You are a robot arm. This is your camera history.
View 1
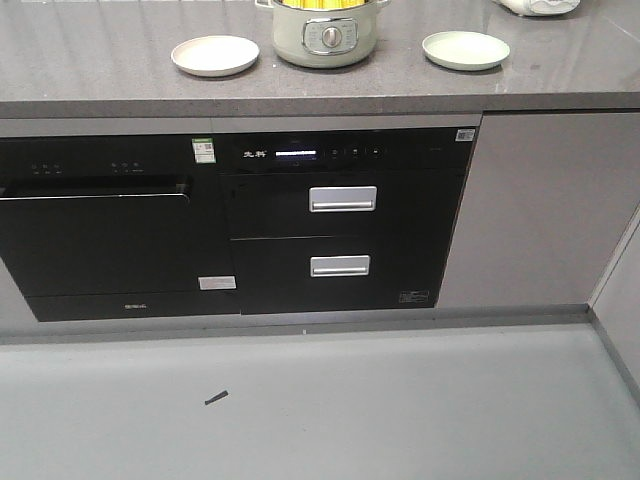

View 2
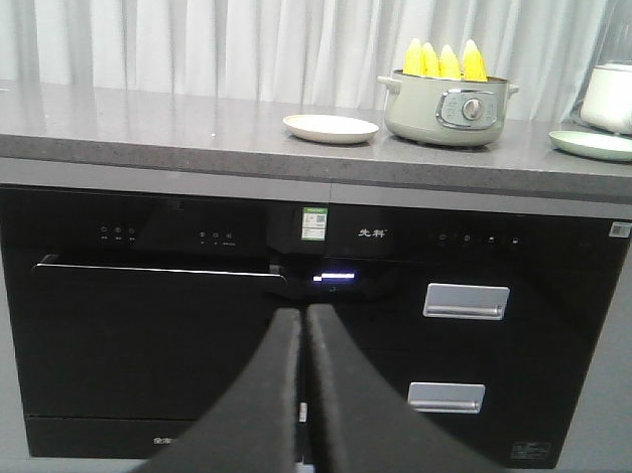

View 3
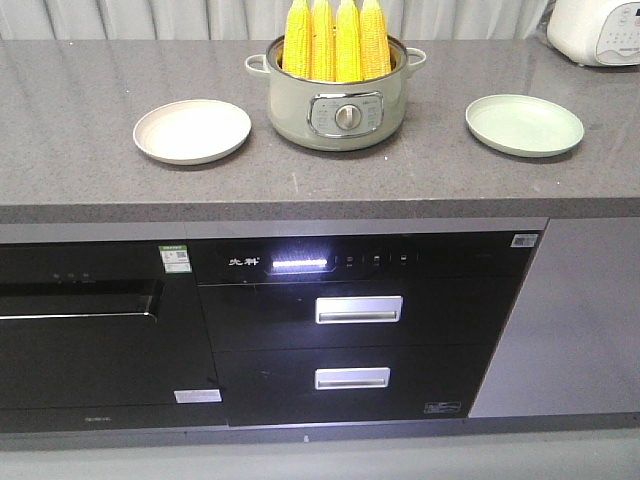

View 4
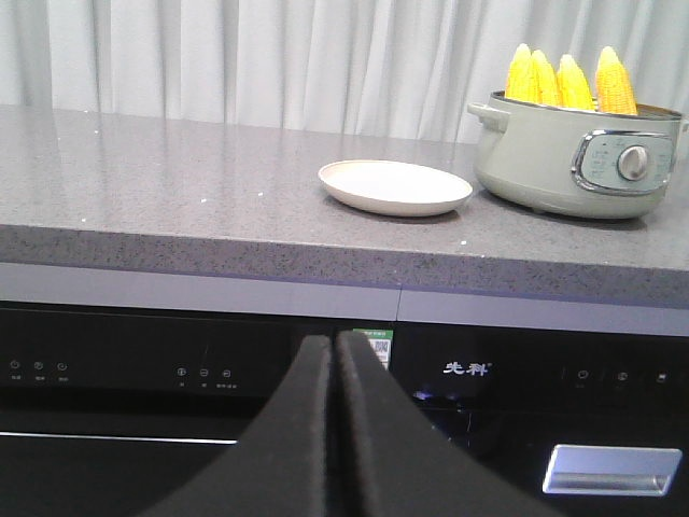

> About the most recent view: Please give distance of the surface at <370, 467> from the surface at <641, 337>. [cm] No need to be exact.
Around 63 centimetres
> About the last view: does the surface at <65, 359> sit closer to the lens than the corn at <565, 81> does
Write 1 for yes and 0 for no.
1
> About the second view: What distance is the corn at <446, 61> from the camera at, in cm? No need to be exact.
Around 111 centimetres
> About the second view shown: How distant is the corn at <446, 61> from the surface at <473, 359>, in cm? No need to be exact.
Around 65 centimetres
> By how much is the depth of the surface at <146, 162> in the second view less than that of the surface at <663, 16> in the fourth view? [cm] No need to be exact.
23 centimetres
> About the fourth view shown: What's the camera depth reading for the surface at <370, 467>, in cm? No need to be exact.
Around 7 centimetres
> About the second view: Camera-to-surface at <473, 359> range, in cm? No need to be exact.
Around 108 centimetres
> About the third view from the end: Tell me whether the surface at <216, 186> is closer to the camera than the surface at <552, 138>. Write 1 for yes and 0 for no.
1
